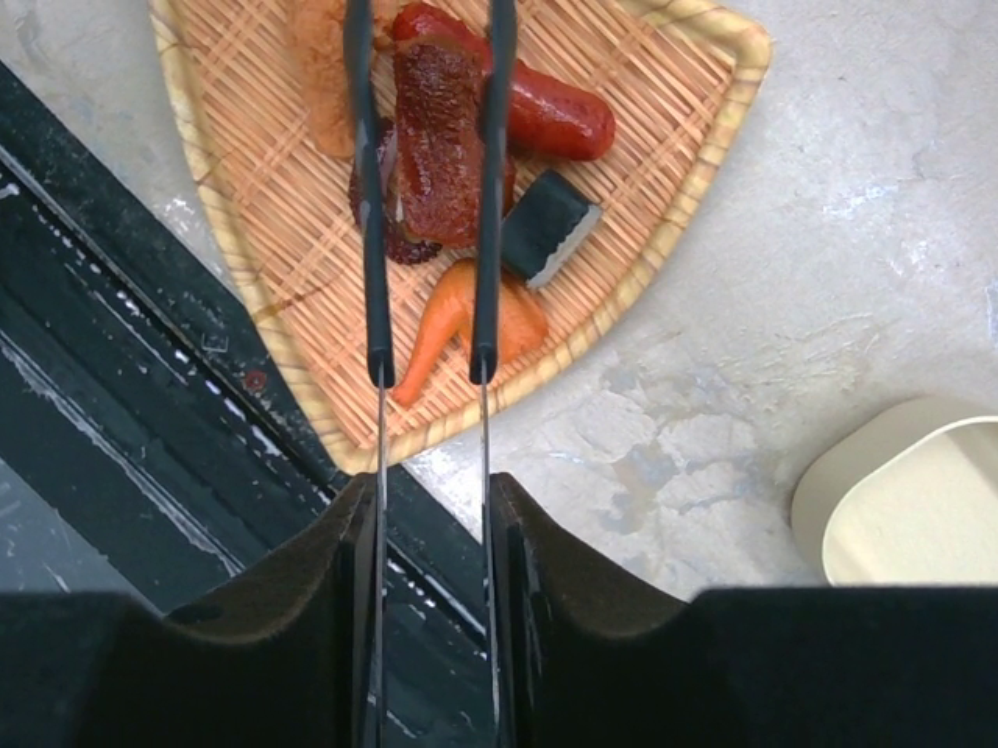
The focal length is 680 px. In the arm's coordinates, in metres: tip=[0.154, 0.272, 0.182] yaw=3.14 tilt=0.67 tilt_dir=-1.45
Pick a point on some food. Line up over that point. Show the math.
Food: at (446, 318)
Spot straight below the gripper: (470, 392)
Error right in the image ≈ -0.009 m
Error up in the image ≈ 0.032 m
Image right, in the arm's axes = (cos(yaw), sin(yaw)) = (cos(3.14), sin(3.14)) = (-1.000, 0.002)
Image up, in the arm's axes = (-sin(yaw), cos(yaw)) = (-0.002, -1.000)
Move = error right × image right + error up × image up = -0.009 × (-1.000, 0.002) + 0.032 × (-0.002, -1.000) = (0.009, -0.032) m
New position = tip + move = (0.154, 0.272) + (0.009, -0.032) = (0.163, 0.240) m
Length of the move = √(0.009² + (-0.032)²) = 0.033 m
Lined up to begin with (within 0.02 m)? 0.033 ≥ 0.02, so no
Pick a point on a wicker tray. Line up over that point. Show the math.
Wicker tray: at (671, 55)
Spot straight below the gripper: (470, 392)
Error right in the image ≈ 0.077 m
Error up in the image ≈ 0.132 m
Image right, in the arm's axes = (cos(yaw), sin(yaw)) = (cos(3.14), sin(3.14)) = (-1.000, 0.002)
Image up, in the arm's axes = (-sin(yaw), cos(yaw)) = (-0.002, -1.000)
Move = error right × image right + error up × image up = 0.077 × (-1.000, 0.002) + 0.132 × (-0.002, -1.000) = (-0.077, -0.132) m
New position = tip + move = (0.154, 0.272) + (-0.077, -0.132) = (0.077, 0.140) m
Length of the move = √((-0.077)² + (-0.132)²) = 0.153 m
Lined up to begin with (within 0.02 m)? 0.153 ≥ 0.02, so no
